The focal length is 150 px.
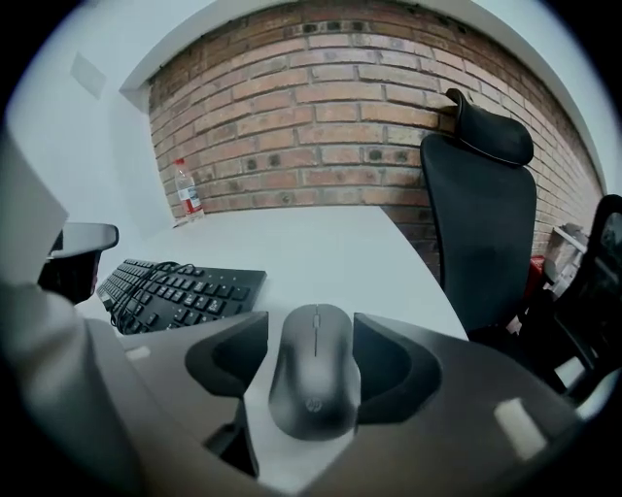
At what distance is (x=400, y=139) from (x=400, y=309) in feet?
1.43

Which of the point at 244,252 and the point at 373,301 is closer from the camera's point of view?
the point at 373,301

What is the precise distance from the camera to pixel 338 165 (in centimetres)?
38.6

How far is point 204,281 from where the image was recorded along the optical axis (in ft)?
0.51

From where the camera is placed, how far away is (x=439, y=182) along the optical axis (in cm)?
22.5

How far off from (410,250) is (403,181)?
275 mm

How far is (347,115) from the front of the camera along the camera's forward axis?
309 millimetres

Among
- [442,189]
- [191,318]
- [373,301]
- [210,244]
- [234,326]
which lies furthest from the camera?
[210,244]

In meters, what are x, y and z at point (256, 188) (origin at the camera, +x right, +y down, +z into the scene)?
(-0.182, -0.193, 0.457)

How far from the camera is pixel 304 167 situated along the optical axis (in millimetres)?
403

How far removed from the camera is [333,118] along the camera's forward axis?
1.052 ft

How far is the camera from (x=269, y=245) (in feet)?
0.92

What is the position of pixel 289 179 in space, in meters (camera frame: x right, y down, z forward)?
(-0.066, -0.208, 0.428)

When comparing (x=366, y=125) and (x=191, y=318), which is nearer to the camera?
(x=191, y=318)

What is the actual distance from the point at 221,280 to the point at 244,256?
0.10 meters

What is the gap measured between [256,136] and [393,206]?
47.6cm

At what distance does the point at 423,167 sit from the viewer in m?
0.23

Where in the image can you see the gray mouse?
[313,381]
